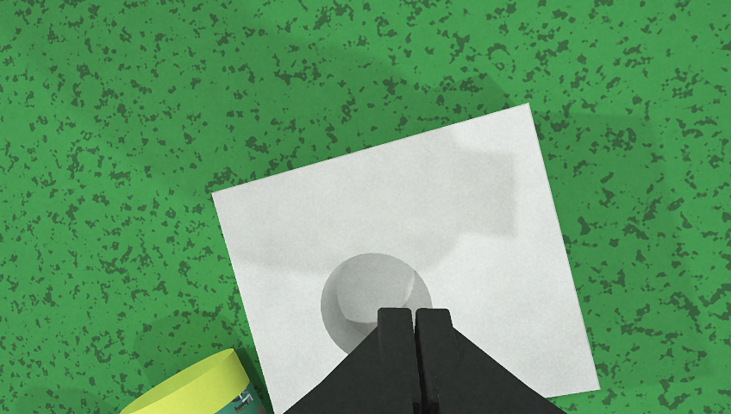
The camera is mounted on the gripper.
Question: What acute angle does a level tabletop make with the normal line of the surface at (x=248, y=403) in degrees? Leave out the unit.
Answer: 1

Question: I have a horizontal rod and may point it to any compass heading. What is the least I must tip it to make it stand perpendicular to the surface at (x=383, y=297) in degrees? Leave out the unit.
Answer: 90

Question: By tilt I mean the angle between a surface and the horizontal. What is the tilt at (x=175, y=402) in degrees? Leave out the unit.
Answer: 28

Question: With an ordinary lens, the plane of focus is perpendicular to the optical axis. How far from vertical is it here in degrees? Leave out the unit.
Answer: 76

